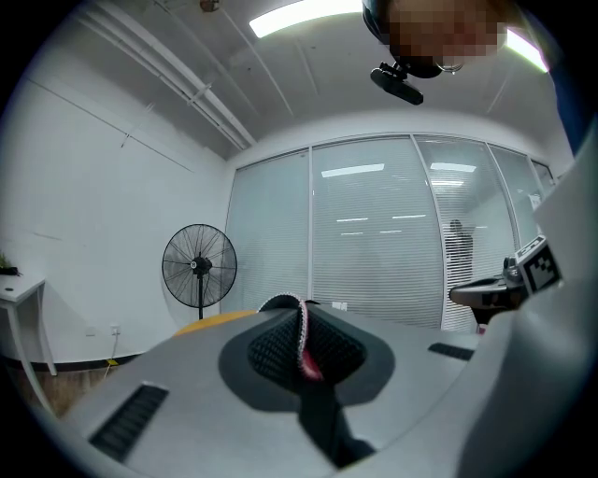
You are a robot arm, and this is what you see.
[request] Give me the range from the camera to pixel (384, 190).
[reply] 1.051m
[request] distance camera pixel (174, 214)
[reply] 1.156m
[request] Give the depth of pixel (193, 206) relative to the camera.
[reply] 1.367m
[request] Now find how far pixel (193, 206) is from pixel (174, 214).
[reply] 0.253m
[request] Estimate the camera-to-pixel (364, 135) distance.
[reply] 1.177m
